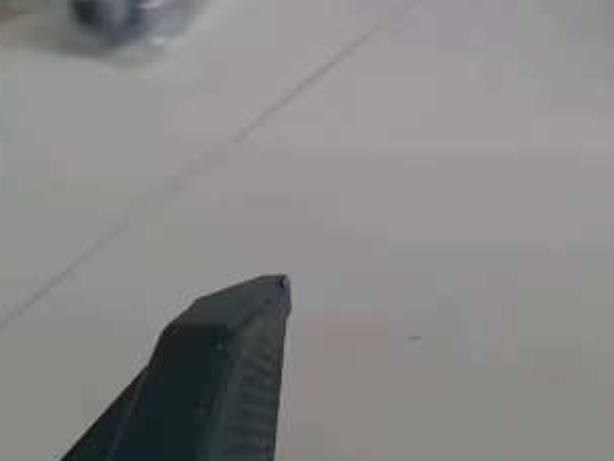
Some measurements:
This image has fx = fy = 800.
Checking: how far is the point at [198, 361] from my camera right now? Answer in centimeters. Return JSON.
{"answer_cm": 7.4}
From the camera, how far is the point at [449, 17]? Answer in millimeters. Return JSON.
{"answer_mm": 359}
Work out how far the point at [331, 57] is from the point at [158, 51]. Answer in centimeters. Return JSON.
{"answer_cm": 8.8}
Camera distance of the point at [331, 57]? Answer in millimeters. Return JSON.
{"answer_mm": 354}
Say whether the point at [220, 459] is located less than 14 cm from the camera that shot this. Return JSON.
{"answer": true}
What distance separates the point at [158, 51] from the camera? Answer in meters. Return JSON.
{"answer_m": 0.388}
